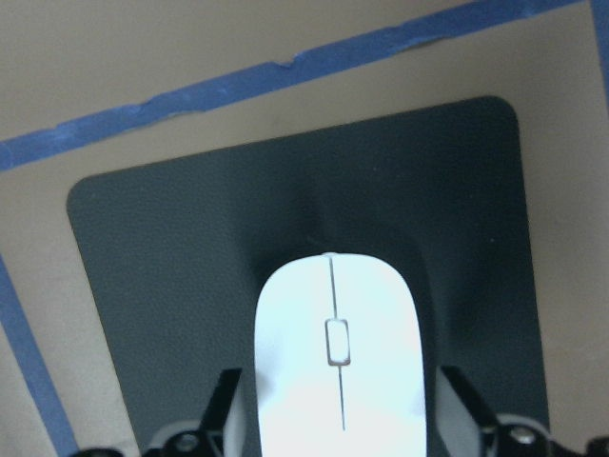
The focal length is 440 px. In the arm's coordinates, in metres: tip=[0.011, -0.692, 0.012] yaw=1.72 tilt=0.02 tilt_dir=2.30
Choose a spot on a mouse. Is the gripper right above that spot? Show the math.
Mouse: at (338, 371)
Where the gripper would land: (339, 387)
Offset right in the image: about -0.001 m
Offset up in the image: about 0.008 m
Image right, in the arm's axes = (cos(yaw), sin(yaw)) = (cos(1.72), sin(1.72)) = (-0.149, 0.989)
Image up, in the arm's axes = (-sin(yaw), cos(yaw)) = (-0.989, -0.149)
Move = offset right * image right + offset up * image up = -0.001 * (-0.149, 0.989) + 0.008 * (-0.989, -0.149) = (-0.008, -0.002) m
New position = tip + move = (0.011, -0.692) + (-0.008, -0.002) = (0.003, -0.694) m
Distance to move = sqrt((-0.008)^2 + (-0.002)^2) = 0.008 m
Lined up (within 0.02 m)? 0.008 < 0.02, so yes
